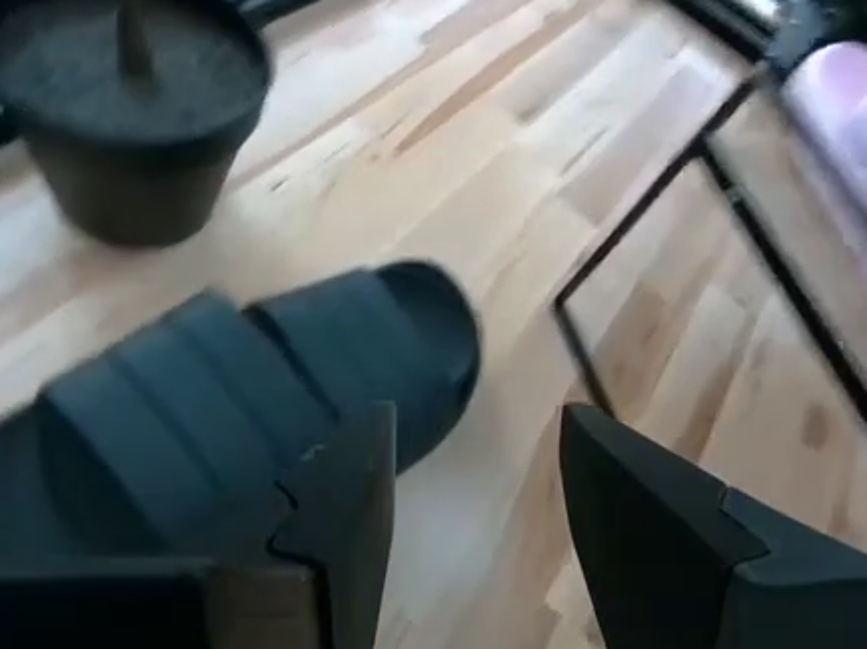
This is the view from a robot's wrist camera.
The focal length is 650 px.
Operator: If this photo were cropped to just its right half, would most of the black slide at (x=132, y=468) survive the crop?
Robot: no
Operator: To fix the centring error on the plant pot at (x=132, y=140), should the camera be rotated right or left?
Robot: left
